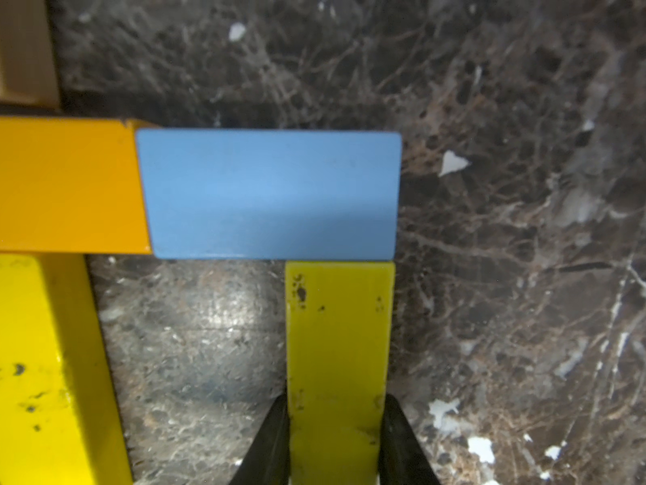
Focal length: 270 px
camera to the point at (68, 398) distance pls
(in centimeters) No need to be exact.
=> Somewhere near 8 centimetres.
What's the camera depth reading for the point at (353, 91), in centimeters? No need to be exact.
=> Roughly 7 centimetres.
Estimate how far from the lens the point at (454, 429) is. (in centimeters) No need to be exact.
=> Maybe 10 centimetres.
